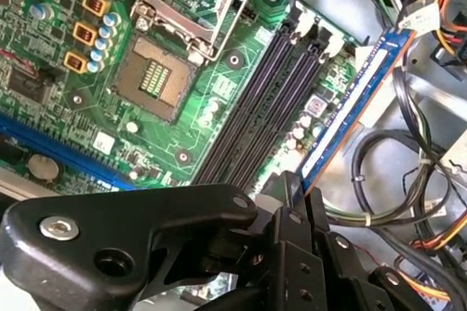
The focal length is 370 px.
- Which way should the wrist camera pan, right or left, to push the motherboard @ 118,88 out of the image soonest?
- Right.
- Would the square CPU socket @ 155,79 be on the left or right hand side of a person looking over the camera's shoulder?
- Left.
